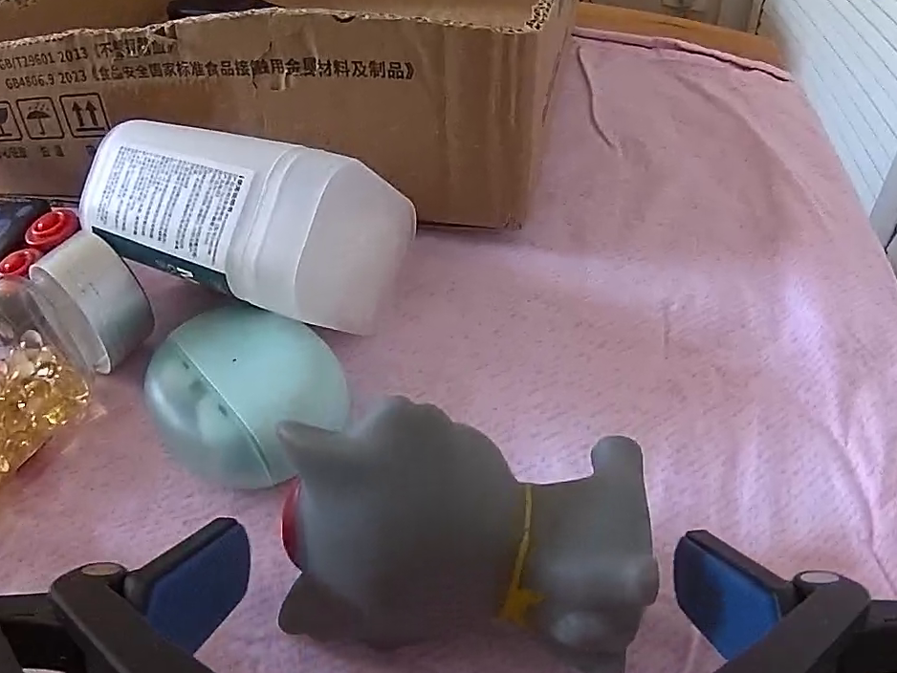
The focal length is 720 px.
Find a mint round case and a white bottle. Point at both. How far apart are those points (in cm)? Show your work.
Mint round case: at (238, 401), depth ≈ 16.9 cm
White bottle: at (258, 217), depth ≈ 16.4 cm
Gap across the image ≈ 4.5 cm
Depth gap = 16.9 - 16.4 = 0.5 cm
Distance = sqrt(gap across the image^2 + depth gap^2) = sqrt(4.5^2 + 0.5^2) = 4.5 cm
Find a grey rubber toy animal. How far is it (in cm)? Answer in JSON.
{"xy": [469, 543], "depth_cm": 11.5}
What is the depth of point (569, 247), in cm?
24.4
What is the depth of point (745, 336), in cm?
21.5
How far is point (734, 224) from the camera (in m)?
0.256
